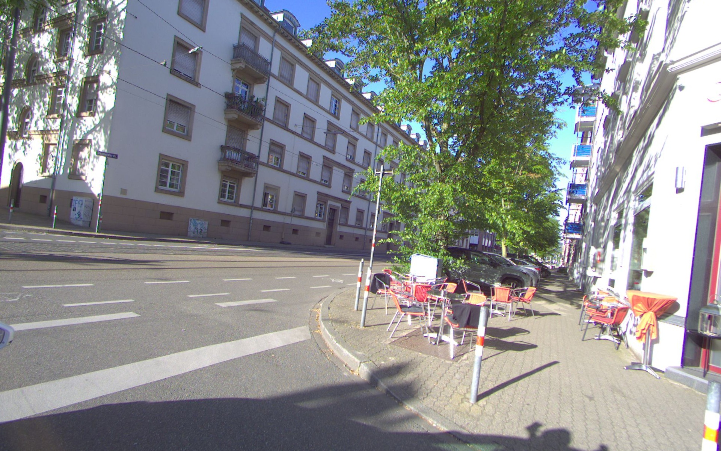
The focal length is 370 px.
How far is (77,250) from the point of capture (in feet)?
37.1

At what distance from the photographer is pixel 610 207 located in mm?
13063

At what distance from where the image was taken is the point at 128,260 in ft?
34.7

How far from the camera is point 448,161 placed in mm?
10050

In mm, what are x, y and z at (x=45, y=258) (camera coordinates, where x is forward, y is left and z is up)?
(9042, 7735, -529)

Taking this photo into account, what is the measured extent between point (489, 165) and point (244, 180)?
742 inches

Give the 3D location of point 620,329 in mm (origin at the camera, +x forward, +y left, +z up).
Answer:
(8009, -5574, -1961)

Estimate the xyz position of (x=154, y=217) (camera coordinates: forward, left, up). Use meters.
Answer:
(20.37, 11.43, 0.96)

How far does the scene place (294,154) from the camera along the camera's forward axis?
99.0 feet

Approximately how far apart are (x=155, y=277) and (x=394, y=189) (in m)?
6.78

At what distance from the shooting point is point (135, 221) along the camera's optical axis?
19480 millimetres

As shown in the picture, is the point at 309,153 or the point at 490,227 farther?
the point at 309,153

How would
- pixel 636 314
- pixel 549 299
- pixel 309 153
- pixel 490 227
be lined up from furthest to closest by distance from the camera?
pixel 309 153, pixel 549 299, pixel 490 227, pixel 636 314

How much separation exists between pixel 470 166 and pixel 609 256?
5.50 m

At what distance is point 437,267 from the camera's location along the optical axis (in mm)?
9529

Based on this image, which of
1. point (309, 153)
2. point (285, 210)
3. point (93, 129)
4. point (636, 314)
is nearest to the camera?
point (636, 314)

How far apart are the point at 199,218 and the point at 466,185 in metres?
17.8

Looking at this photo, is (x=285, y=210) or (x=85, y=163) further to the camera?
(x=285, y=210)

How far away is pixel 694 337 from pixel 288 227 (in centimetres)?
2749

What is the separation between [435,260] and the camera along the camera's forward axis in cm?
958

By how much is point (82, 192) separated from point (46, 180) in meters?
3.93

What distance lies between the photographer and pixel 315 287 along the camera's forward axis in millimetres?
10757

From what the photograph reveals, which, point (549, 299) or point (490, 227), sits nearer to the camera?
point (490, 227)
